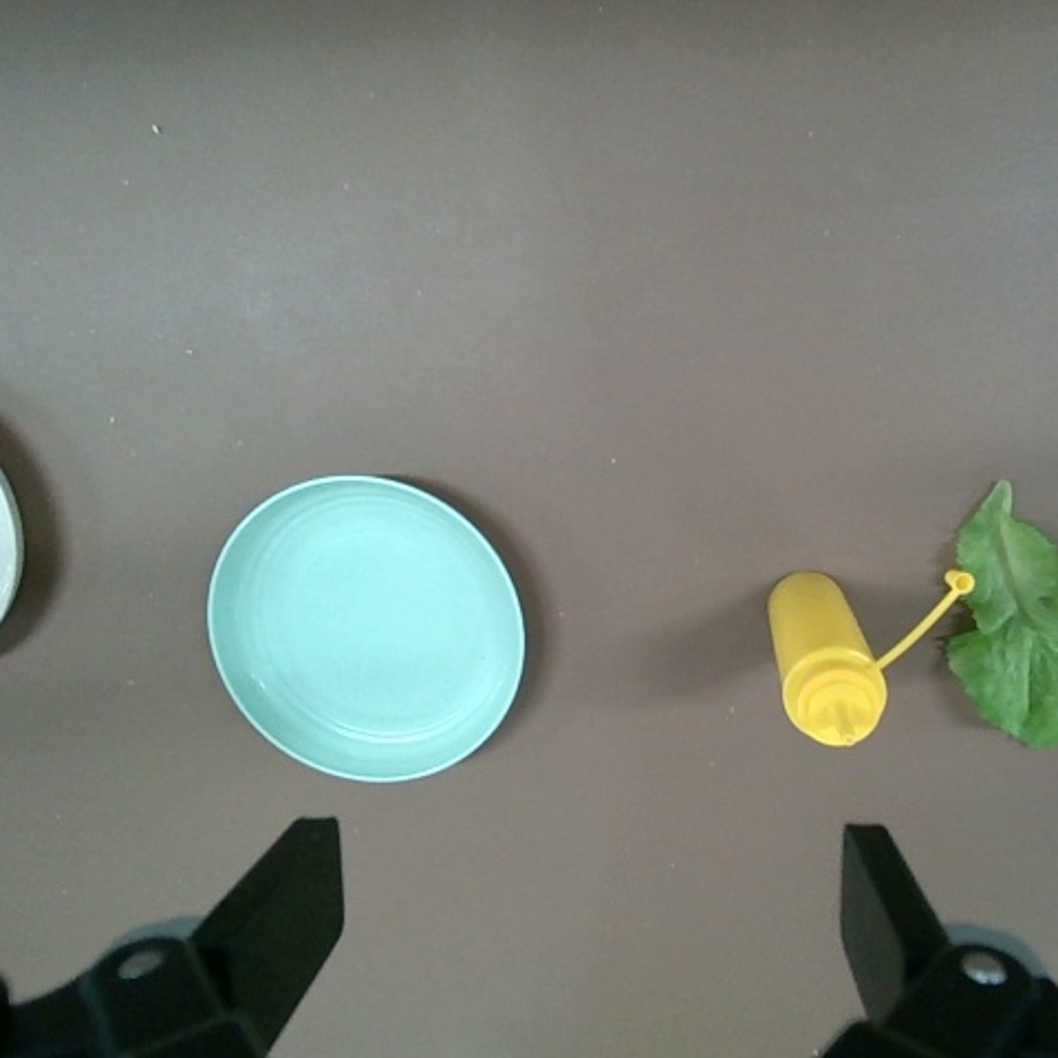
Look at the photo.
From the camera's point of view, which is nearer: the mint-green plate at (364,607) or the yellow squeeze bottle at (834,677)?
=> The yellow squeeze bottle.
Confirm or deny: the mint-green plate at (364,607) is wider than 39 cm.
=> No.
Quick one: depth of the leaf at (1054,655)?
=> 0.516 m.
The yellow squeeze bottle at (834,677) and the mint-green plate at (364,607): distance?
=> 0.306 m.
